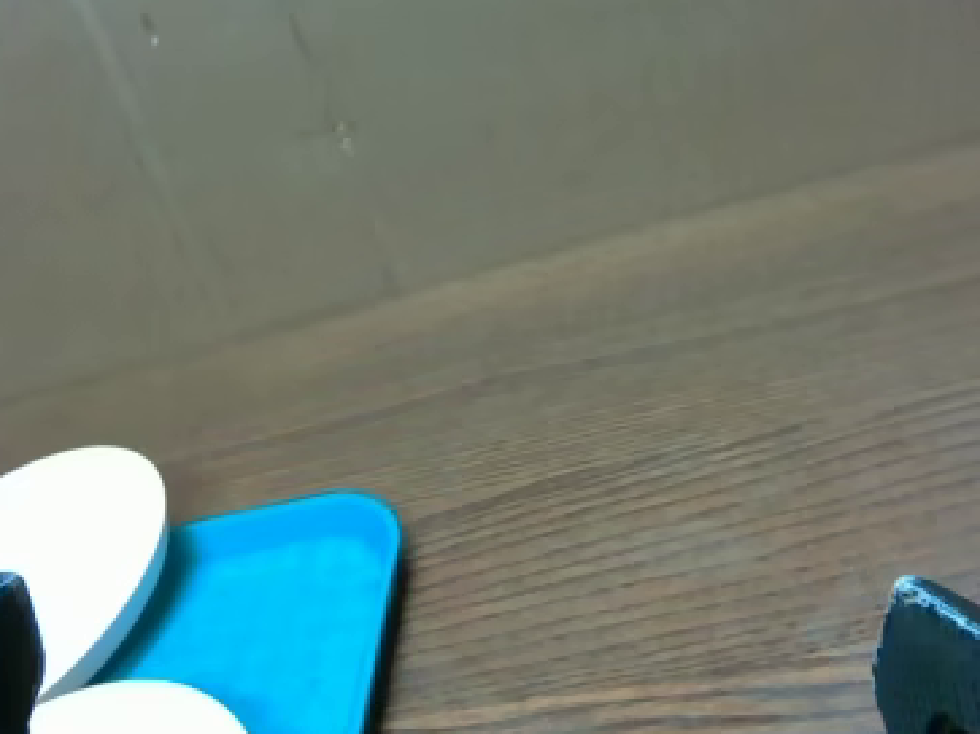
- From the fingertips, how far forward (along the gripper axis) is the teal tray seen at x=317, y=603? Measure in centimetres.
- roughly 21.9 centimeters
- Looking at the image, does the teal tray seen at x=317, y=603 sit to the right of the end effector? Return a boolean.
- false
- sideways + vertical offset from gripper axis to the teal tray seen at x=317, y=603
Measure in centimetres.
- left 6.1 centimeters; down 20.5 centimeters
